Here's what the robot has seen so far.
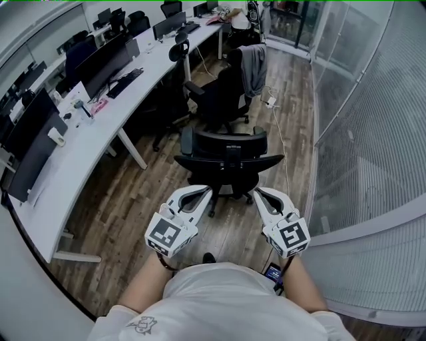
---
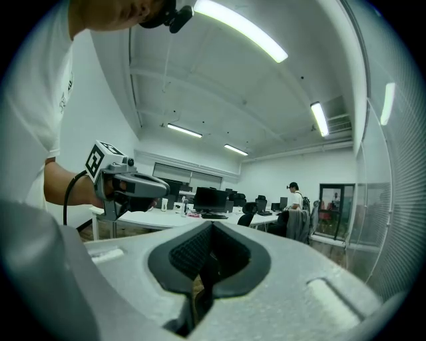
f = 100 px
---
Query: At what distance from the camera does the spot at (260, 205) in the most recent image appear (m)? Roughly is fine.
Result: 2.6 m.
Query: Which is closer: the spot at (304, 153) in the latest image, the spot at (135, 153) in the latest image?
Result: The spot at (304, 153) in the latest image.
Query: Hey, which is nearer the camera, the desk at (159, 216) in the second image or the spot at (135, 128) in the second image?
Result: The desk at (159, 216) in the second image.
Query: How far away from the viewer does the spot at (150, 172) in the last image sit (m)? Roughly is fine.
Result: 4.3 m.
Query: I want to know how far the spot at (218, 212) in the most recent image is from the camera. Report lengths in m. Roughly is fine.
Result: 2.0 m.
